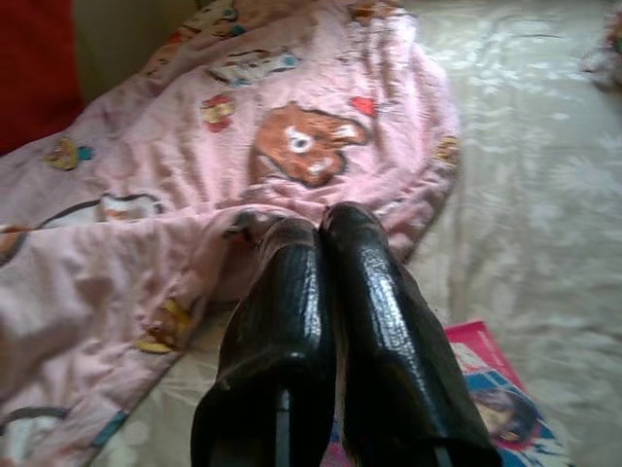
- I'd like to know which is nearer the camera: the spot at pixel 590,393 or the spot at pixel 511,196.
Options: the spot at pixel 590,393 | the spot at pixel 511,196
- the spot at pixel 590,393
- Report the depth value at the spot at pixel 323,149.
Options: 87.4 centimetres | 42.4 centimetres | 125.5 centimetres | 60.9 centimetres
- 60.9 centimetres
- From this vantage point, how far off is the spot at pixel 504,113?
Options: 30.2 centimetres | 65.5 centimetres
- 65.5 centimetres
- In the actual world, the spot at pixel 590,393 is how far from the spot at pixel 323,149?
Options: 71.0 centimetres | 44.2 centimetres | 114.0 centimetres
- 44.2 centimetres
